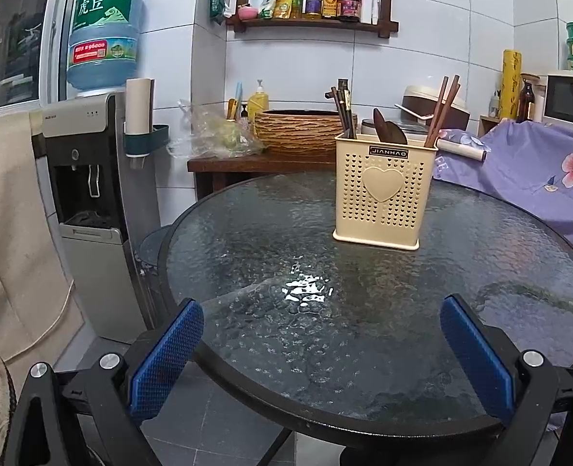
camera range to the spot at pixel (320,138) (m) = 0.94
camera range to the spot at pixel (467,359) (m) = 0.08
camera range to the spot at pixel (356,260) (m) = 0.40
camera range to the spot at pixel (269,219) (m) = 0.53
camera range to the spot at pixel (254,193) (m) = 0.66
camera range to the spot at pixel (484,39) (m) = 1.01
